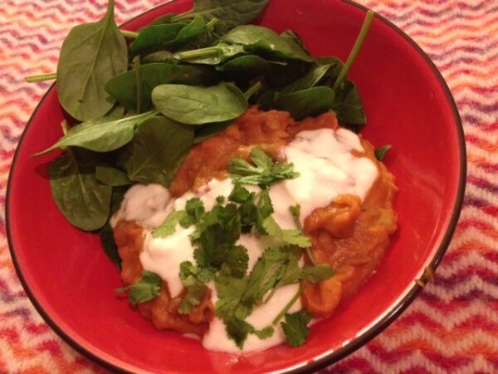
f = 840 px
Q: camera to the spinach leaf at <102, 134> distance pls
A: 15.7 inches
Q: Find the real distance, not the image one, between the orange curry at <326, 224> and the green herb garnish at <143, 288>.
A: 3.4 inches
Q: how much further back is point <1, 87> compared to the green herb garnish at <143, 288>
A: 5.6 inches
